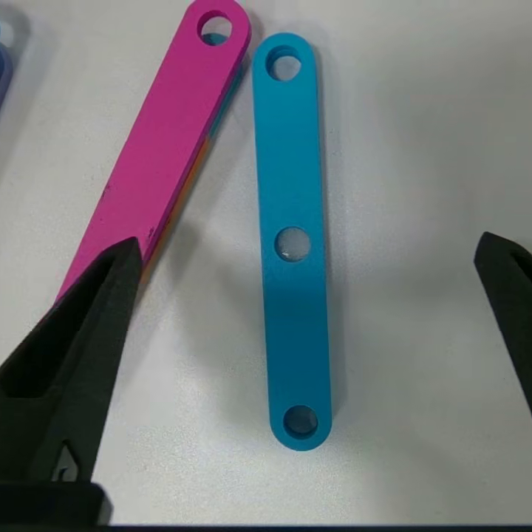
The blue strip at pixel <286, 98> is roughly 1.8 centimetres across.
